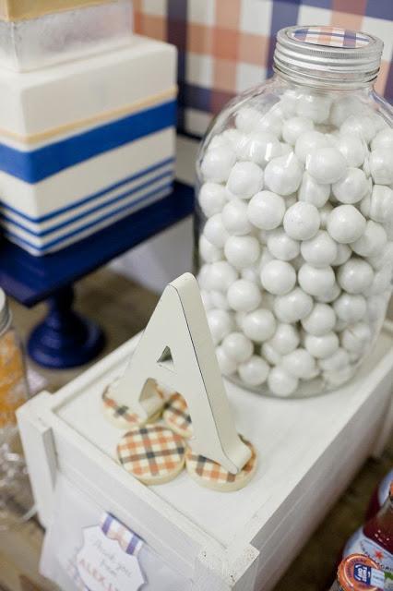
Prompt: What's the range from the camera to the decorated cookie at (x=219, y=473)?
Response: 74.4cm

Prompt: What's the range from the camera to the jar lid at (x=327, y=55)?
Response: 68.6cm

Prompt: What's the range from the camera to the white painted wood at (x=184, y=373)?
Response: 71.4cm

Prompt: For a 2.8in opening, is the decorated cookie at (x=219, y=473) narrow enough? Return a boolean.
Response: True

